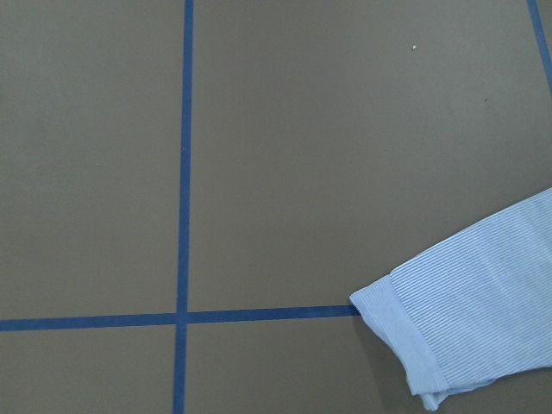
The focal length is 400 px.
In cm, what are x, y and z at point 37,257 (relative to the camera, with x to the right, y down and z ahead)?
(-22.3, 4.5, 37.3)

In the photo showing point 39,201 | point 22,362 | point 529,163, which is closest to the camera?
point 22,362

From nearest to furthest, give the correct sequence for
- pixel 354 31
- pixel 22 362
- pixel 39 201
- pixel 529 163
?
pixel 22 362 → pixel 39 201 → pixel 529 163 → pixel 354 31

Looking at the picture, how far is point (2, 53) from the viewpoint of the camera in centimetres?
42.4

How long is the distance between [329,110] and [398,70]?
3.59 inches

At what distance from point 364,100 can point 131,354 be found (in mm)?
336

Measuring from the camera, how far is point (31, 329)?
0.36 m

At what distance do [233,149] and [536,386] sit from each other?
359 mm

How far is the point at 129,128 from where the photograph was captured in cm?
40.7

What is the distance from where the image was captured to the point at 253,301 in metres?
0.37

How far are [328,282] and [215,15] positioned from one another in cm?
31.3

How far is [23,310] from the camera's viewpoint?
361 millimetres

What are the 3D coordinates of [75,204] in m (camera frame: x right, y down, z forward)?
(-0.194, -0.004, 0.386)

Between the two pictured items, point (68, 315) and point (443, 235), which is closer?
point (68, 315)

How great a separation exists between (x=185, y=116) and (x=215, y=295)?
0.18m

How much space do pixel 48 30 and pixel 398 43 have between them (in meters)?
0.38

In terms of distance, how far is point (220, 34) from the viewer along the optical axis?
1.435 ft

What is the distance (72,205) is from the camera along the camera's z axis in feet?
1.27

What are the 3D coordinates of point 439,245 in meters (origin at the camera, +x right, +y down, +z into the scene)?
(0.156, 0.034, 0.384)

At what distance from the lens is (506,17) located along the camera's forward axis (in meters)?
0.46

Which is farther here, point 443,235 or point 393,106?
point 393,106

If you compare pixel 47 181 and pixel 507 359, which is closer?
pixel 507 359

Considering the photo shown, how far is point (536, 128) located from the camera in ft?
1.39
